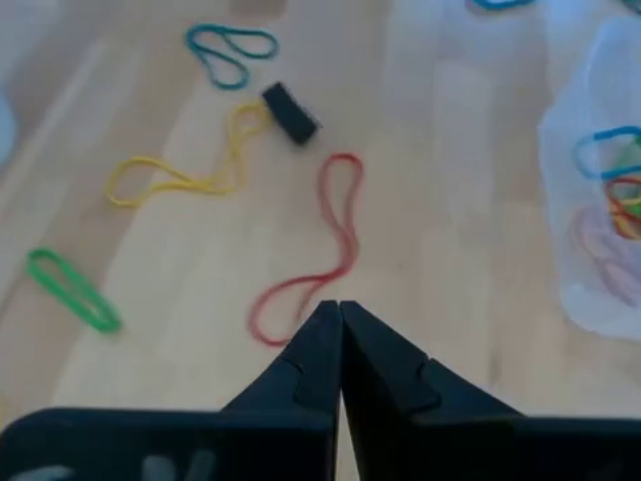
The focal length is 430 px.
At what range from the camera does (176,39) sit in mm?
351

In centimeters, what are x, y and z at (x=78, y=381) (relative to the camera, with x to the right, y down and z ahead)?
(-13.2, 7.7, 22.2)

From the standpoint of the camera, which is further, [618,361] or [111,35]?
[111,35]

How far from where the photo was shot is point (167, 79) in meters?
0.329

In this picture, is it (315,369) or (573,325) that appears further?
(573,325)

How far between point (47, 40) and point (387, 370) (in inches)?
15.58

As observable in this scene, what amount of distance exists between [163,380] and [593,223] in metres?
0.298

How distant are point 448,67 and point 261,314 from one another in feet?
0.872

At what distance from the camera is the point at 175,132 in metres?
0.307

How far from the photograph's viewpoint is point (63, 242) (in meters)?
0.257

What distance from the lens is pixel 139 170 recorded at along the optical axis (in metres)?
0.288

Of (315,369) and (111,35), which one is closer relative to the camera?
(315,369)

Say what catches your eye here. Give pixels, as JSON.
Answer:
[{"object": "red band", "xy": [345, 254]}]

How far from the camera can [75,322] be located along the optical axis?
236 mm

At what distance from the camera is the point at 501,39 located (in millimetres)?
401

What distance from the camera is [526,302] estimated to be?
11.08 inches

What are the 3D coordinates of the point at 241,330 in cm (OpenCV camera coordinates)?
(-4.7, 5.2, 24.8)
